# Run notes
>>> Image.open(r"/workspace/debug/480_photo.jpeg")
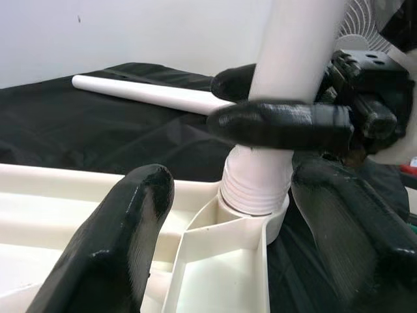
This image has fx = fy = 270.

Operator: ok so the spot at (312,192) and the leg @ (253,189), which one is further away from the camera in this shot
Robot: The leg @ (253,189).
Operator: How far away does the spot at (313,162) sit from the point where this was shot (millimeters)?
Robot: 93 mm.
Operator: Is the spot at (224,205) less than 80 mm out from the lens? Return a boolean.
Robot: False
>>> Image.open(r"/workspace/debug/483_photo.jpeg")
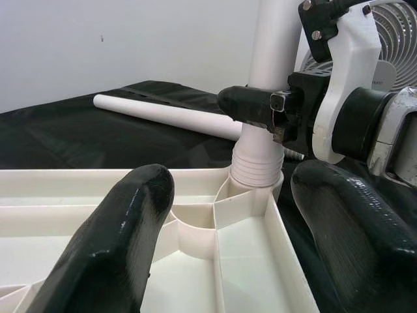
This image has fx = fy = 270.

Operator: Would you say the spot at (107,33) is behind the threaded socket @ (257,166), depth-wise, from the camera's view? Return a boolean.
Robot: True
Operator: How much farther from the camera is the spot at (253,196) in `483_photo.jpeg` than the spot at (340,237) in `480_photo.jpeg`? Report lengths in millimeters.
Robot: 171 mm.
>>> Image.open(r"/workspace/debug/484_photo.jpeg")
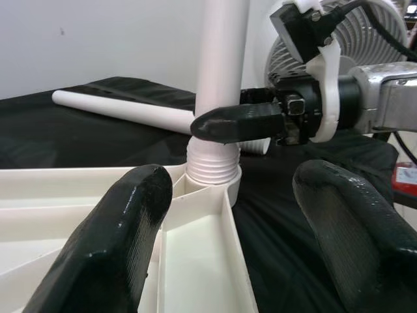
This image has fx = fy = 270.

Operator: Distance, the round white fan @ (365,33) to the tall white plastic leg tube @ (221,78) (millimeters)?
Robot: 299 mm.
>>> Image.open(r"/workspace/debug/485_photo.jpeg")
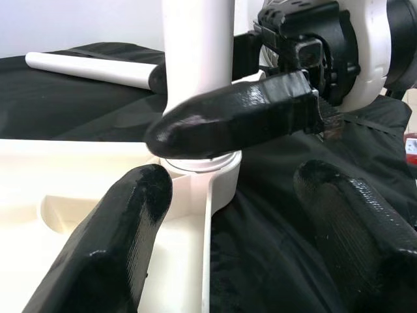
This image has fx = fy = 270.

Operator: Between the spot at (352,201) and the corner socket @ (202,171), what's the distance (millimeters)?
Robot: 91 mm.
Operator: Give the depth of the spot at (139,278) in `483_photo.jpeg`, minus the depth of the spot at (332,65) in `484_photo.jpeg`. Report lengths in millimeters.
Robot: -126 mm.
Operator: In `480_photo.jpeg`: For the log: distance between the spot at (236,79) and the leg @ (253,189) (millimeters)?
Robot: 80 mm.
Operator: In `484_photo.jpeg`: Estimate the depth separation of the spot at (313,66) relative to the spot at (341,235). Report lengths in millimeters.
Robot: 133 mm.
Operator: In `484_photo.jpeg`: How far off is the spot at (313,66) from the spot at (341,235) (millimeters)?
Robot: 167 mm.
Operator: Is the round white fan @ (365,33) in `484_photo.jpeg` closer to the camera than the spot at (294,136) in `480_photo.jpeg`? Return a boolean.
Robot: False
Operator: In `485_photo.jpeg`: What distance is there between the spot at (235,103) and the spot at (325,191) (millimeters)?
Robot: 42 mm.
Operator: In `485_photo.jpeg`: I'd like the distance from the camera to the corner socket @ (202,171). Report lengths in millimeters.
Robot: 148 mm.
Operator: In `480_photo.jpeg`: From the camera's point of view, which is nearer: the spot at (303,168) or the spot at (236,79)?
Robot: The spot at (303,168).
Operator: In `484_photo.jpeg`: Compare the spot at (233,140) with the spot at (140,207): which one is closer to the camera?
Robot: The spot at (140,207).
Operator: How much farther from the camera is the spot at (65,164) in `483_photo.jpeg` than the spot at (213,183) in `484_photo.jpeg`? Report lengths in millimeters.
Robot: 107 mm.
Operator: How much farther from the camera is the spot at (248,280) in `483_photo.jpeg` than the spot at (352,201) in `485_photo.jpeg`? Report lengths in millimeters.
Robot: 125 mm.
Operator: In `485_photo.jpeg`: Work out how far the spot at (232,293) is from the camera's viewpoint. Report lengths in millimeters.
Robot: 129 mm.
